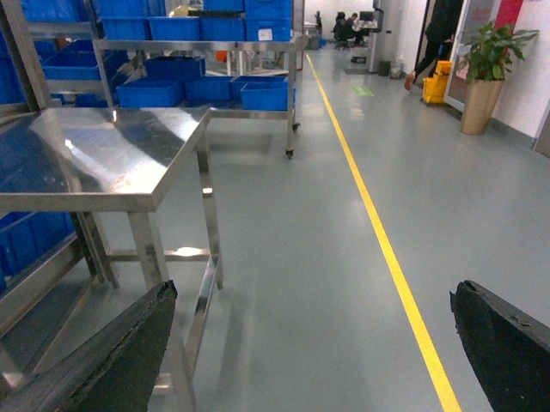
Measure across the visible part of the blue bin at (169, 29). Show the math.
Actual size ≈ 34.7 cm
Opposite edges: (150, 29), (199, 29)
Size in the image = 199 - 150 = 49 px
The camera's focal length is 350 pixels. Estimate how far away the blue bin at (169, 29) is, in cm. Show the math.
Distance from the camera = focal length · actual size / size in the image = 350 · 34.7 / 49 = 247.9 cm
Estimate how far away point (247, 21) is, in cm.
249.9
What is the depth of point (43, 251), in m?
1.285
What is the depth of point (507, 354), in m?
0.080
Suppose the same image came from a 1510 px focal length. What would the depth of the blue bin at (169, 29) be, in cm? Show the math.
Distance from the camera = focal length · actual size / size in the image = 1510 · 34.7 / 49 = 1069.3 cm
